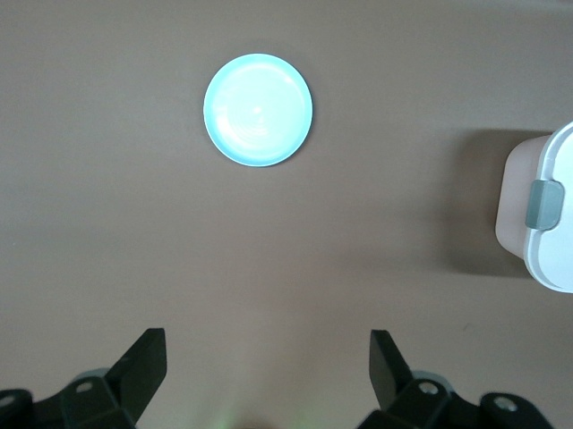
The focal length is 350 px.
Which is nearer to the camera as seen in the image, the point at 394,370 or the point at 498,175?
the point at 394,370

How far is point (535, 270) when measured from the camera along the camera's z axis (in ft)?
1.54

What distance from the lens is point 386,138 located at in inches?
23.56

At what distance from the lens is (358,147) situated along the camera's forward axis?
1.981ft

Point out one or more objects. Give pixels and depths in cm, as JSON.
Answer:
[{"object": "round light blue plate", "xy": [258, 110], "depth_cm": 59.7}]

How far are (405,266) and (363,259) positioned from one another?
0.08 metres

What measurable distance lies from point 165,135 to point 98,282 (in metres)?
0.32

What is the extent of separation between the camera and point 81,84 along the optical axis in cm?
61.4

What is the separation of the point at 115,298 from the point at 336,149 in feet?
1.68

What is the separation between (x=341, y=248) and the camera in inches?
25.01

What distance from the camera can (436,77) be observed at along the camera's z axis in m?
0.58

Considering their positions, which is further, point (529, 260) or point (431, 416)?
point (529, 260)

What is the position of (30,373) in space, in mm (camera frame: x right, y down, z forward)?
(-539, 323, 717)

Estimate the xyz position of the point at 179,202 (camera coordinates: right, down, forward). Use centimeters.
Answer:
(-20.2, -2.9, 63.9)

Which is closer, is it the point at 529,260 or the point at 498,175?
the point at 529,260

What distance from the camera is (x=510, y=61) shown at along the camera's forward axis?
0.57 m

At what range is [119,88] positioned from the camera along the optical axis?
61.1 cm

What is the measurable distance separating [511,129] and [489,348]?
0.40 m
